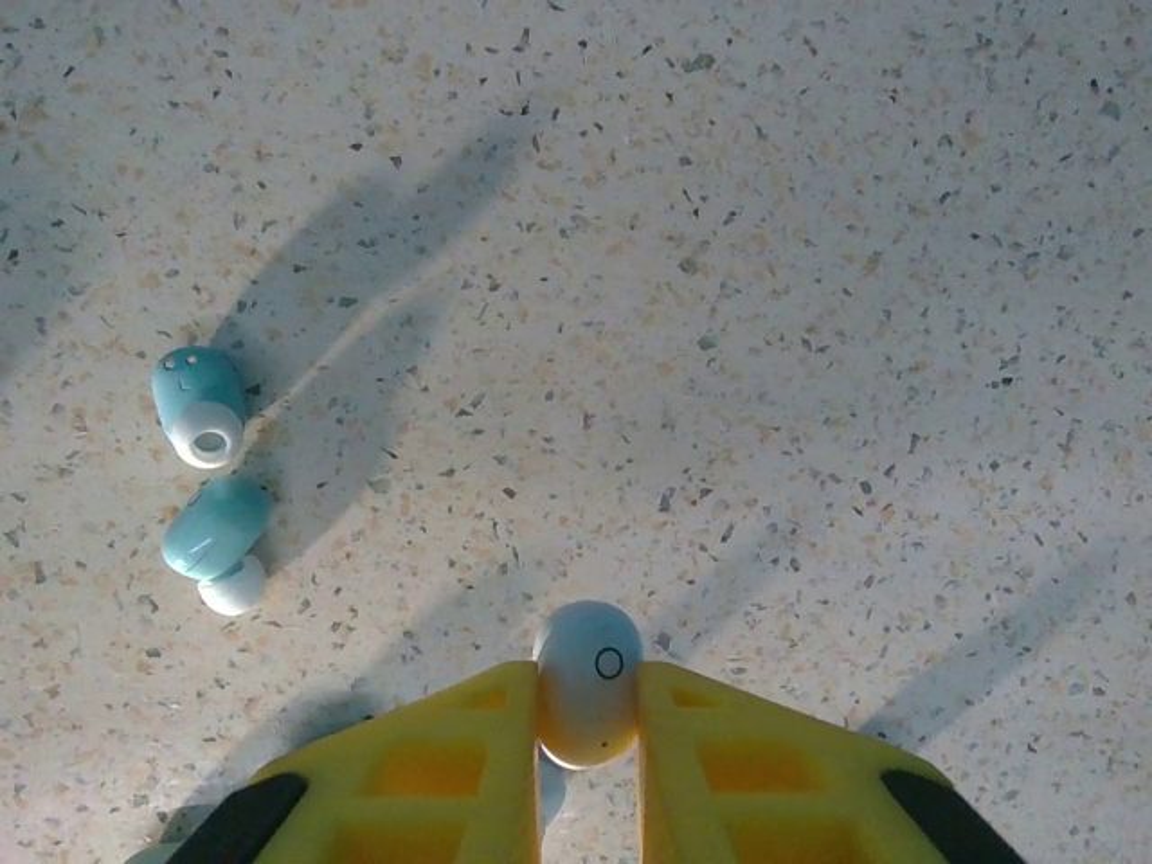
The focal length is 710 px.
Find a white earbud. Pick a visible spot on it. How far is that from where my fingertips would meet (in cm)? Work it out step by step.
Where the fingertips would meet: at (589, 701), depth ~ 9.3 cm
White earbud: at (589, 681), depth ~ 8.9 cm
Ahead = object depth - fingertip depth = 8.9 - 9.3 = -0.4 cm
Right of the fingertips ~ 0.0 cm
Down from the fingertips ~ -0.4 cm
Distance = sqrt(ahead**2 + right**2 + down**2) = sqrt((-0.4)**2 + 0.0**2 + (-0.4)**2) = 0.6 cm
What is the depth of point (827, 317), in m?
0.16
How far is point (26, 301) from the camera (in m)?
0.14
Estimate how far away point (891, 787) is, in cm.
6.0
